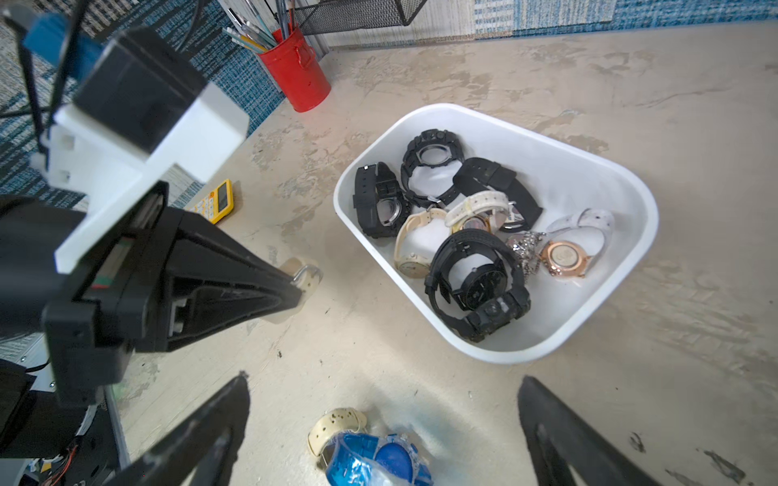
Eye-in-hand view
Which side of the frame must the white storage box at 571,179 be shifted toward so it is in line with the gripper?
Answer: left
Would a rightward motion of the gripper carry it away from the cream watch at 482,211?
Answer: no
